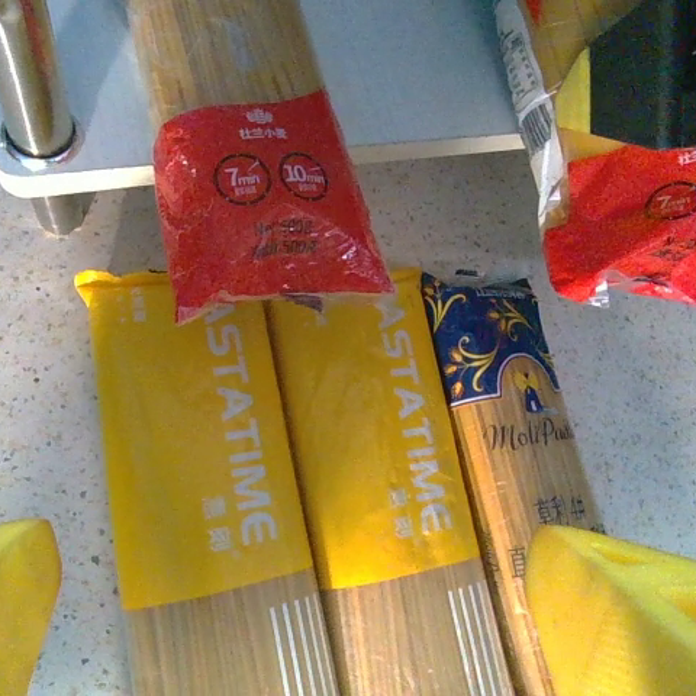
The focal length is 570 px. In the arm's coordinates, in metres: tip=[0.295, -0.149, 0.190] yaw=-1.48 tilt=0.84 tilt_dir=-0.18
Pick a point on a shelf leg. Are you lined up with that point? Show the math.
Shelf leg: at (28, 87)
Spot straight below the gripper: (189, 545)
Error right in the image: about -0.072 m
Error up in the image: about 0.148 m
Image right, in the arm's axes = (cos(yaw), sin(yaw)) = (cos(-1.48), sin(-1.48)) = (0.091, -0.996)
Image up, in the arm's axes = (-sin(yaw), cos(yaw)) = (0.996, 0.091)
Move = error right * image right + error up * image up = -0.072 * (0.091, -0.996) + 0.148 * (0.996, 0.091) = (0.141, 0.085) m
New position = tip + move = (0.295, -0.149) + (0.141, 0.085) = (0.436, -0.064) m
Length of the move = sqrt(0.141^2 + 0.085^2) = 0.165 m
Lined up (within 0.02 m)? 0.165 >= 0.02, so no
